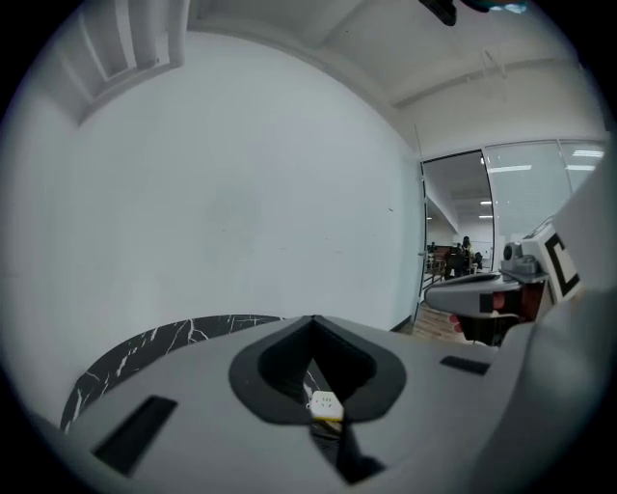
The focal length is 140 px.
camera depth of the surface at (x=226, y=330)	42 centimeters
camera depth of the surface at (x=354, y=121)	90 centimeters
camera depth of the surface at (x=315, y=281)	79 centimeters
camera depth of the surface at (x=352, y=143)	89 centimeters
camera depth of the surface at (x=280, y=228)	67 centimeters
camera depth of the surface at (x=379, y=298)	116 centimeters
